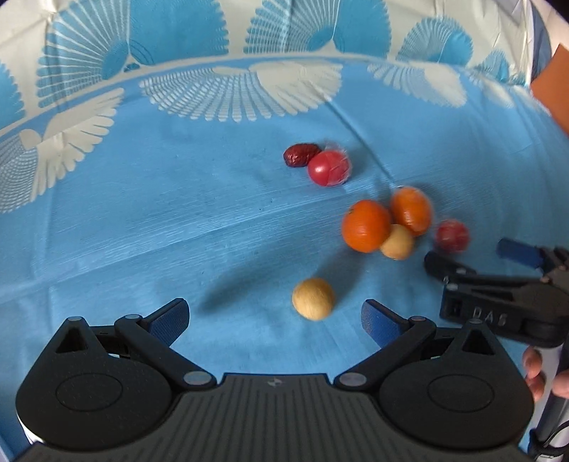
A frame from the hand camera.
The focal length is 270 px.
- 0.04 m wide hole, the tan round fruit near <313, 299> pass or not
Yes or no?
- Yes.
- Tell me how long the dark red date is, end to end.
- About 0.028 m.
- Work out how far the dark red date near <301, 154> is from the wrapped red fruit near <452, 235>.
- About 0.139 m.
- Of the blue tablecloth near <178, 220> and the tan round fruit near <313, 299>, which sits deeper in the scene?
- The blue tablecloth.
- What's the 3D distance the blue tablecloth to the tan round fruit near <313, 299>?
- About 0.111 m.
